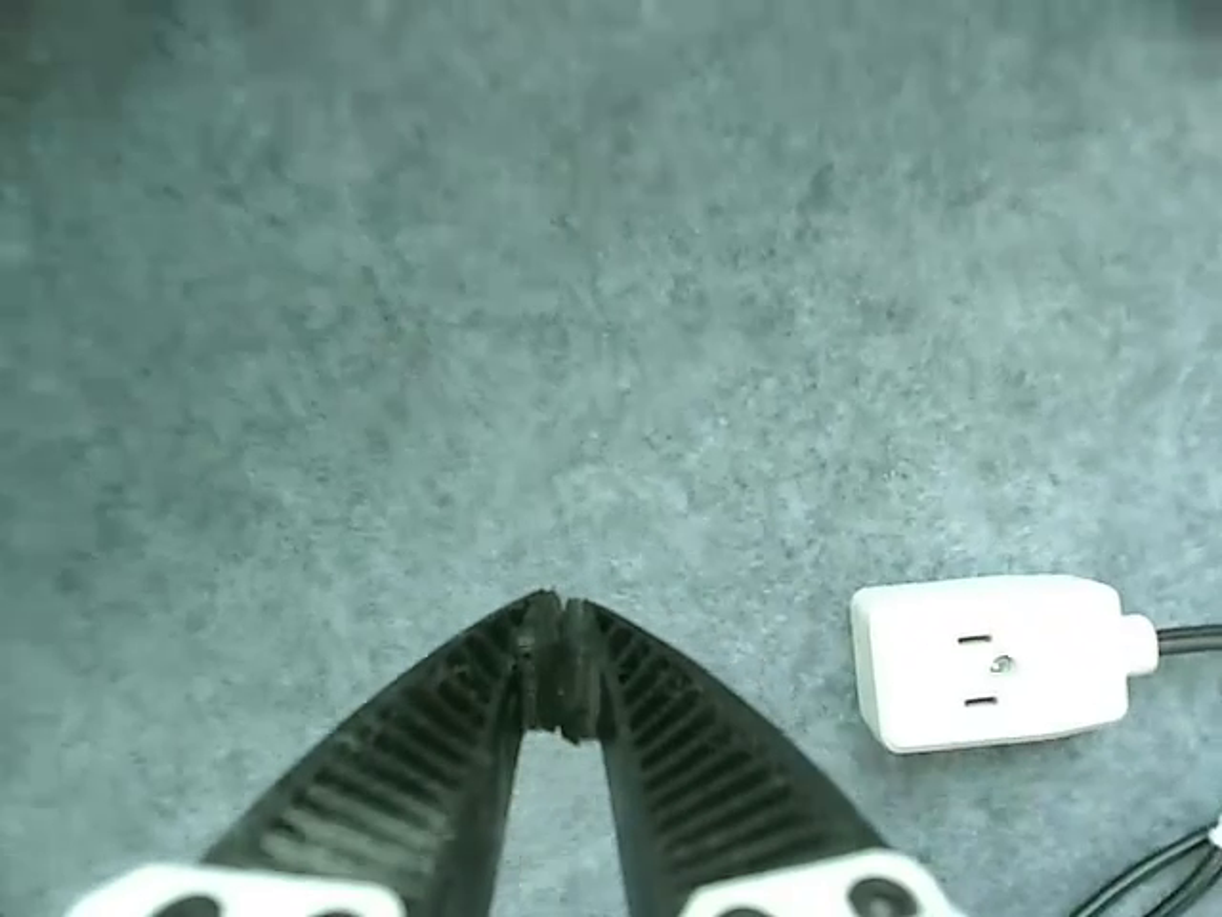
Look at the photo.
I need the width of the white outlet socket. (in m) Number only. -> 0.032
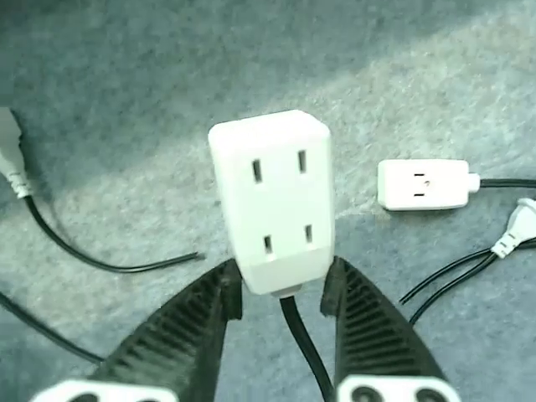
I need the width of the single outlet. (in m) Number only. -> 0.030
